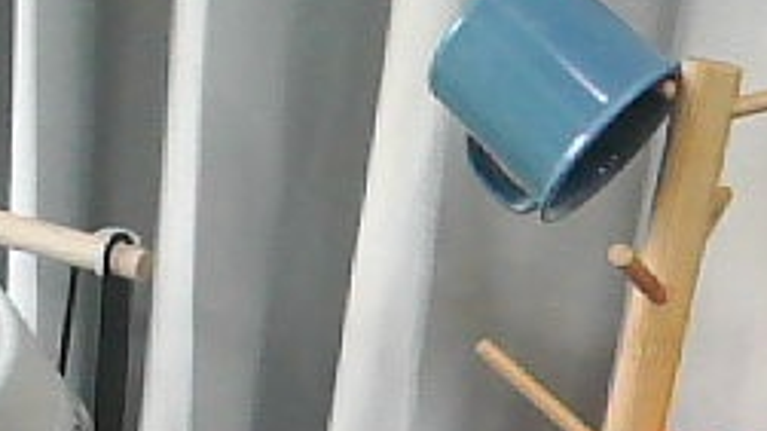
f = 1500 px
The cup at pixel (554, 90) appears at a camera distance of 51.8 centimeters.
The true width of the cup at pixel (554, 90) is 8.0 centimeters.
